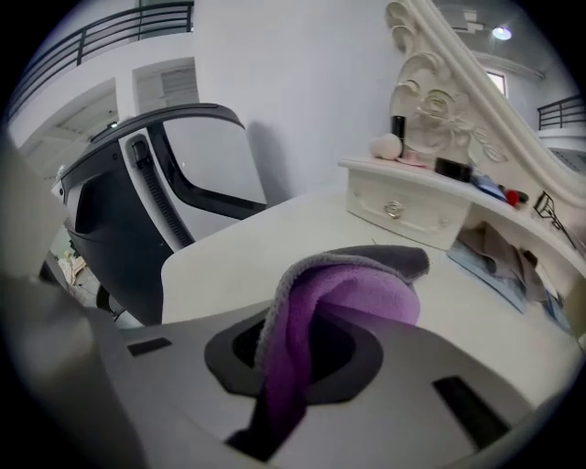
Input: Looking at this photo, is pixel (371, 232) or pixel (415, 186) farther from where the picture was taken?
Output: Pixel (371, 232)
Input: For this image, determine the depth of the bench located at (230, 252). Measure in inches.
Output: 7.3 inches
Input: depth from camera for pixel (245, 234)
Measure in inches.
Output: 8.6 inches
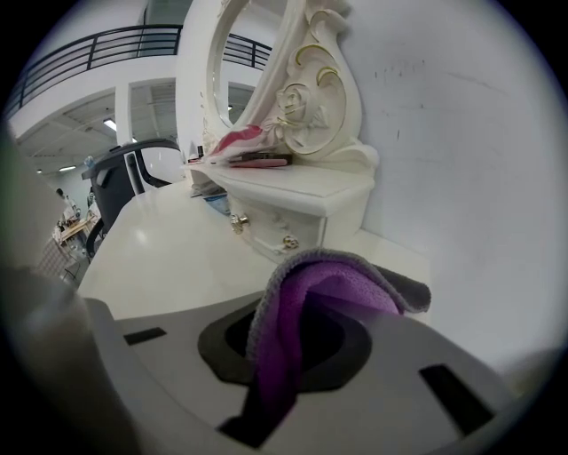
Input: Looking at this photo, is pixel (303, 245) or pixel (392, 221) farther from where the picture was taken?
Output: Pixel (392, 221)
Input: For this image, determine the depth of pixel (308, 179). Measure in inches.
Output: 4.9 inches
Input: depth from camera for pixel (292, 244)
Measure in inches.
Output: 4.6 inches
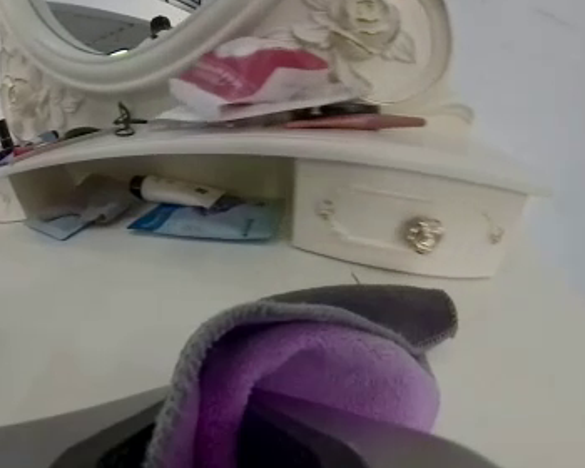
Input: For this image, determine the depth of the cloth located at (298, 385). Measure in inches.
Output: 3.7 inches
Input: depth from camera for pixel (94, 350)
Measure in inches.
Output: 4.2 inches
